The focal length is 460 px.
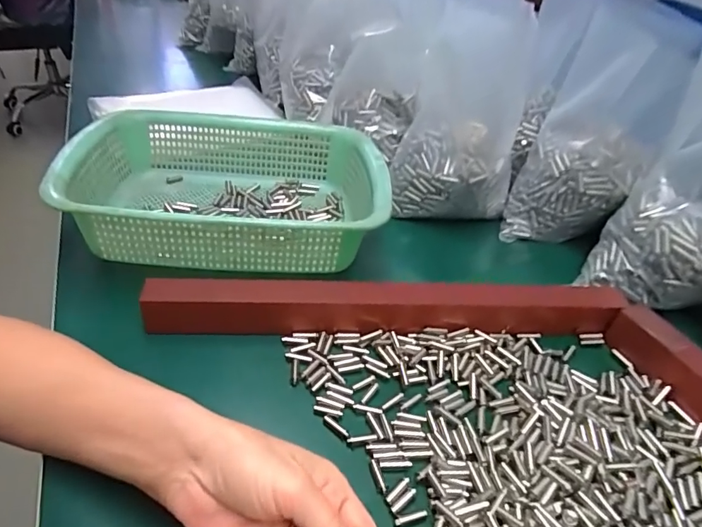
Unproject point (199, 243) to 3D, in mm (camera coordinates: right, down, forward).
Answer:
(-129, -17, 385)

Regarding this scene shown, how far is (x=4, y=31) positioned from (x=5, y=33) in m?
0.015

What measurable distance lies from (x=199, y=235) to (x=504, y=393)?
0.272 metres

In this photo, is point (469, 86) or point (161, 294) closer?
point (161, 294)

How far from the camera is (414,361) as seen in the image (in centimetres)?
37.3

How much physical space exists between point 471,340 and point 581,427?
0.318ft

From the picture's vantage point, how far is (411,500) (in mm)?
292

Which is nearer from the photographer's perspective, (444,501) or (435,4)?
(444,501)

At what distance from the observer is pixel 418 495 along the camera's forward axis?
0.967 feet

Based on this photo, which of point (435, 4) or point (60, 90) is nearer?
point (435, 4)

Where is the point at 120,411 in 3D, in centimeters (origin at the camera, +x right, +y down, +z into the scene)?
(-12.8, 8.2, 25.0)

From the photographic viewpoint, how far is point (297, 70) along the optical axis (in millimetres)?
658

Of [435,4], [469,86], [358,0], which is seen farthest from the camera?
[358,0]

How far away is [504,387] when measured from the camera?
14.47 inches

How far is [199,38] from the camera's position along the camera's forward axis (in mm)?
934

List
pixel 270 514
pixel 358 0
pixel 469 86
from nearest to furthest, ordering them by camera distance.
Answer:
pixel 270 514
pixel 469 86
pixel 358 0

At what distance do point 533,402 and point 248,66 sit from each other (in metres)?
0.744

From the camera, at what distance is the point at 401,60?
0.530m

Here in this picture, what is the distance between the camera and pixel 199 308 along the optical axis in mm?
355

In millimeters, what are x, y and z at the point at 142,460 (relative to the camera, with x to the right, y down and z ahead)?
(-110, 104, 238)

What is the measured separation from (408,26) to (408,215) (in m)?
0.202

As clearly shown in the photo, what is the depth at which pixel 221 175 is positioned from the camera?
54.6cm

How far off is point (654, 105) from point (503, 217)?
0.175 meters
